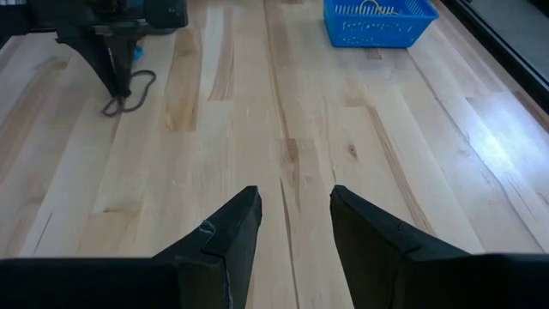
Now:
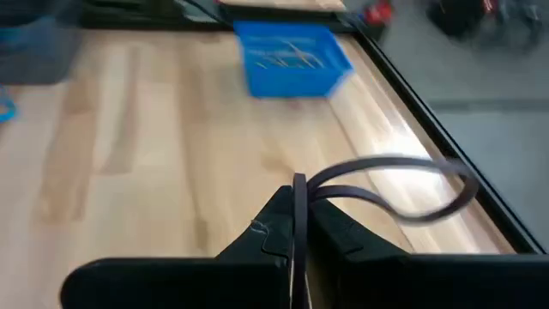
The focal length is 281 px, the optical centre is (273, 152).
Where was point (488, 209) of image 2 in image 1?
out of view
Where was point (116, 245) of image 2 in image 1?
[222, 151]
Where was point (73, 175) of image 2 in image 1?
[186, 99]
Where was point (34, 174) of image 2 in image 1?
[159, 97]
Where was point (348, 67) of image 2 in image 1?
[434, 15]
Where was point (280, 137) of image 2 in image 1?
[361, 80]
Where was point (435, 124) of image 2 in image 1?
[531, 72]
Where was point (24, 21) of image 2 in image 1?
out of view
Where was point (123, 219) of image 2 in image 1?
[227, 132]
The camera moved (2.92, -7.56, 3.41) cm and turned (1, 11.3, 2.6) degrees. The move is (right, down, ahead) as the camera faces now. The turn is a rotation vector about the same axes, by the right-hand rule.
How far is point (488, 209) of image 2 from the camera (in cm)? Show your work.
In image 1: out of view, so can't triangulate
Depth by eye ≈ 34.6 cm
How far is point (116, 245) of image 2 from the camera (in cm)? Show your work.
In image 1: (222, 151)
Lens distortion: small
Without the rotation = (222, 151) rotated by (-1, -11.3, -2.6) degrees = (162, 160)
Disparity in y = 160 - 245 = -85 px
Pixels from centre = 160 - 152 = 8 px
Depth = (focal length * move down - pixels from centre * move ahead) / disparity = (281 * (-7.56) - 8 * 3.41) / (-85) = (-2124.36 - 27.28) / (-85) = -2151.64 / (-85) = 25.3 cm
